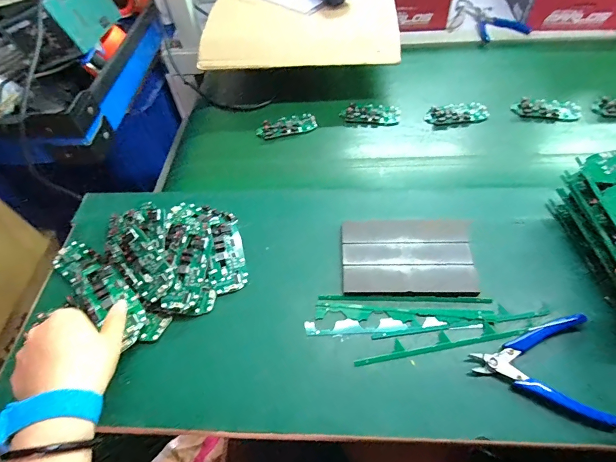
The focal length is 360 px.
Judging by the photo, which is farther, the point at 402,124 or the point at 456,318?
the point at 402,124

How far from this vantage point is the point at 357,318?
0.40 m

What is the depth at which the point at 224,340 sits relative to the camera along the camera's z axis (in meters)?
0.40

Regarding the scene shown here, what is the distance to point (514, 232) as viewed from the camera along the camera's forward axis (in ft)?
1.56

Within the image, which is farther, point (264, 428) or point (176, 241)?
point (176, 241)

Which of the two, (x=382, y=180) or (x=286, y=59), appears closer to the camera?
(x=382, y=180)

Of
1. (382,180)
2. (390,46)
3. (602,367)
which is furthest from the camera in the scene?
(390,46)

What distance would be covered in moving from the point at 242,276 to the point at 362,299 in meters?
0.14

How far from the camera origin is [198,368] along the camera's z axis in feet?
1.27

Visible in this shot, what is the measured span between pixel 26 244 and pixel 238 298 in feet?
1.39

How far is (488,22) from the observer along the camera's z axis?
0.76m

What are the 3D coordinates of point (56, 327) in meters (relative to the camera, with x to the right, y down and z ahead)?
(-0.215, 0.083, 0.309)

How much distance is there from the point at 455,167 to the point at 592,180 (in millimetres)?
164

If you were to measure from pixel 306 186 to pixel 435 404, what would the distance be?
0.33 metres

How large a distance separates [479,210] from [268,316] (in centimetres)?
32.4

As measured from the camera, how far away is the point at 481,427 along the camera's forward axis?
14.12 inches

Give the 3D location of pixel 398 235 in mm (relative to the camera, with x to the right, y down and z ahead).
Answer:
(112, 6, 448)

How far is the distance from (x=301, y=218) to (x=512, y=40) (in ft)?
1.90

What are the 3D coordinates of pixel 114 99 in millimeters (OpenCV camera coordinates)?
(-314, -213, 585)

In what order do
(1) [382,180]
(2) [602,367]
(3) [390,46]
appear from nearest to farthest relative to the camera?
(2) [602,367] → (1) [382,180] → (3) [390,46]

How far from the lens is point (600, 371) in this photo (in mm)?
344

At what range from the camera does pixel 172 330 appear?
40.0 cm

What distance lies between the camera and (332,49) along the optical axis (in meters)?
0.60
